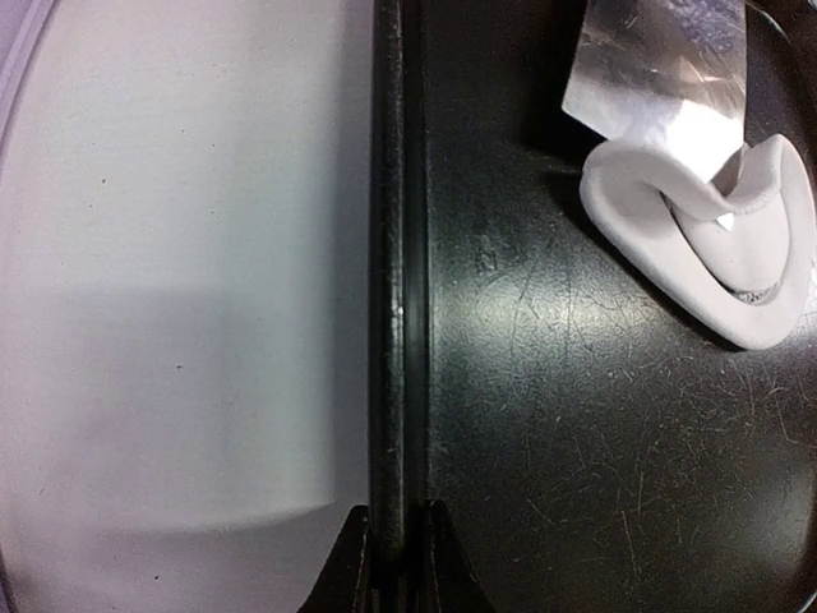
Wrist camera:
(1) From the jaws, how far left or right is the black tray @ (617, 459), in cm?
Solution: 5.8 centimeters right
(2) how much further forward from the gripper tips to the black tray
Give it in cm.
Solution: 1.0 centimeters
